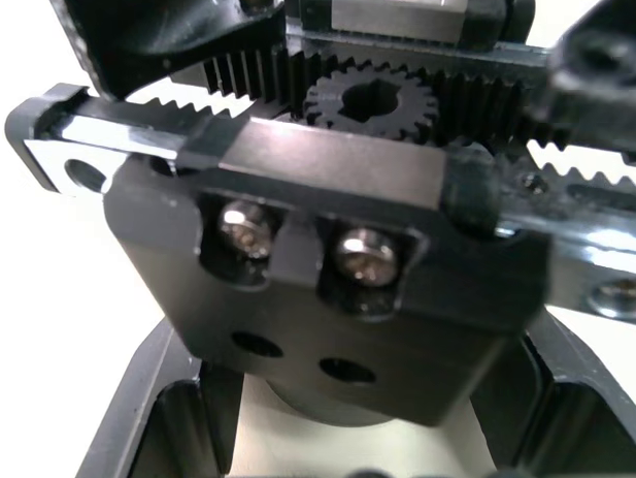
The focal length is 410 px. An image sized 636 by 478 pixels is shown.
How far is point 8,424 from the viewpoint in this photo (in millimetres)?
79

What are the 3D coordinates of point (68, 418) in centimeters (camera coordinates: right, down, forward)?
(-4.9, 3.6, 7.8)

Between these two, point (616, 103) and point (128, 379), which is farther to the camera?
point (128, 379)

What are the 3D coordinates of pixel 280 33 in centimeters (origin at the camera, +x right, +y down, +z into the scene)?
(-0.5, -2.8, 5.5)

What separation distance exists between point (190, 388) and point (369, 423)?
0.038 m

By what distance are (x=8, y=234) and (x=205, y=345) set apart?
0.091m

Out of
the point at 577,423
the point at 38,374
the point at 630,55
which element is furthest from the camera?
the point at 38,374

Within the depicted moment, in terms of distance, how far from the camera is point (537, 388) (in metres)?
0.064

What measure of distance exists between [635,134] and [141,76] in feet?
0.193

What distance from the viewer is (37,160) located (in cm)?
5.1

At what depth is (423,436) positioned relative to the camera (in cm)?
7.9

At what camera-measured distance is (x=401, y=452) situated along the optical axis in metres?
0.078

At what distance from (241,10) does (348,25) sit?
1.5 cm

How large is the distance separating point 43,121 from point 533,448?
0.089 m

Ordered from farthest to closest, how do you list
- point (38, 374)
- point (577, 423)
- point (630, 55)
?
point (38, 374)
point (577, 423)
point (630, 55)

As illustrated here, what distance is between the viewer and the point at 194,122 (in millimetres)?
49

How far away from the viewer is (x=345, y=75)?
64mm

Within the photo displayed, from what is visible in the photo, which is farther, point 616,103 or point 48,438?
point 48,438

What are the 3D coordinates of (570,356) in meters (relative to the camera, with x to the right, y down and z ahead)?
(0.041, 0.019, 0.065)

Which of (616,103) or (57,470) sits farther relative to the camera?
(57,470)

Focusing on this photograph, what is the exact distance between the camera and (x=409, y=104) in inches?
2.40

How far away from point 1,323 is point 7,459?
0.106 ft

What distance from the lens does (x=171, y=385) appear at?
6.2cm
